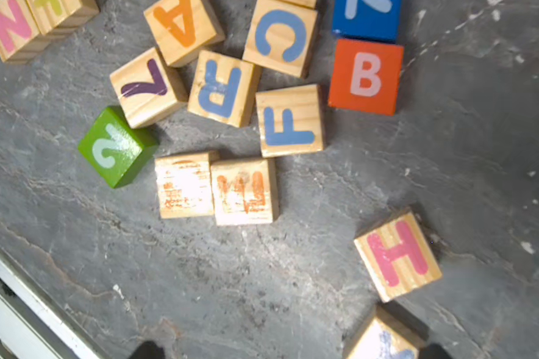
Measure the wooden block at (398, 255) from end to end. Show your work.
Actual size ~ 2.8 cm
Endpoints: (368, 270), (426, 242)
Size in the image = sqrt((426 - 368)**2 + (270 - 242)**2) = 64 px
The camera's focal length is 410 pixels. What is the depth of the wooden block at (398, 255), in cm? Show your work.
Distance from the camera = focal length * actual size / size in the image = 410 * 2.8 / 64 = 17.9 cm
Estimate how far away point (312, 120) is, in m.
0.190
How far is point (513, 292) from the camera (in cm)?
18.8
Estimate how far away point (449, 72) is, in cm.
19.0
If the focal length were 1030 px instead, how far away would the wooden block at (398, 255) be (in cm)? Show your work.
Distance from the camera = focal length * actual size / size in the image = 1030 * 2.8 / 64 = 45.1 cm
